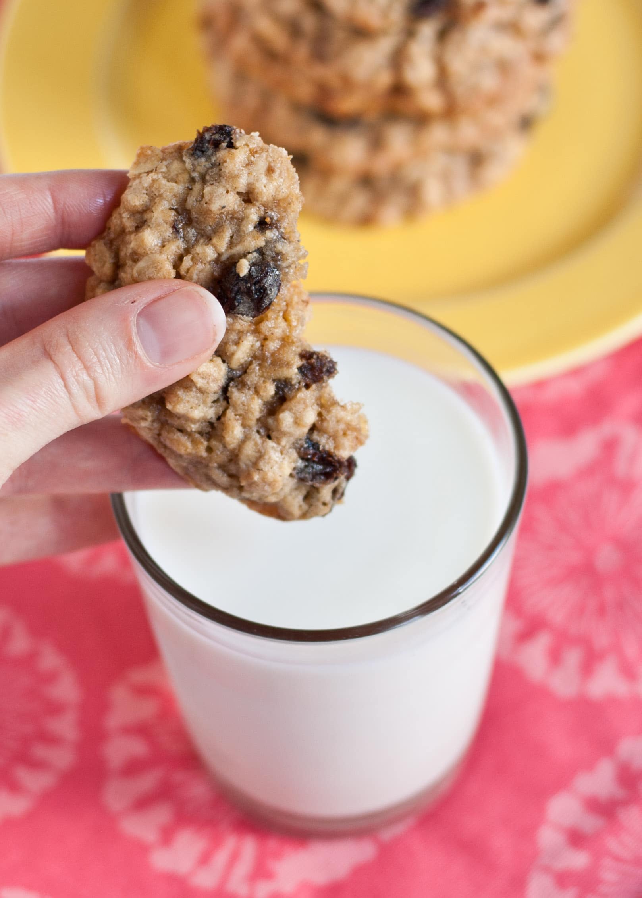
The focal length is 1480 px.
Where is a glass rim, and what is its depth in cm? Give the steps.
Pixel: (402, 615)
Opposite edges: (201, 615), (517, 418)
Apparent span = √((517 - 201)² + (615 - 418)²) = 372 px
Actual span ≈ 6.9 cm
Depth = focal length × actual span / apparent span = 1480 × 6.9 / 372 = 27.5 cm
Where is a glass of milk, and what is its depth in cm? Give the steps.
Pixel: (347, 592)
Opposite edges: (261, 816), (445, 331)
Apparent span = √((445 - 261)² + (816 - 331)²) = 519 px
Actual span ≈ 10.4 cm
Depth = focal length × actual span / apparent span = 1480 × 10.4 / 519 = 29.7 cm
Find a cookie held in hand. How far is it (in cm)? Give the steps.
Pixel: (262, 346)
Opposite edges: (184, 144), (289, 518)
Apparent span = √((289 - 184)² + (518 - 144)²) = 388 px
Actual span ≈ 6.9 cm
Depth = focal length × actual span / apparent span = 1480 × 6.9 / 388 = 26.3 cm
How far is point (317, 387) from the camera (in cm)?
26.8
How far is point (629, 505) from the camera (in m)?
0.380
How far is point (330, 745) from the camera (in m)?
0.301
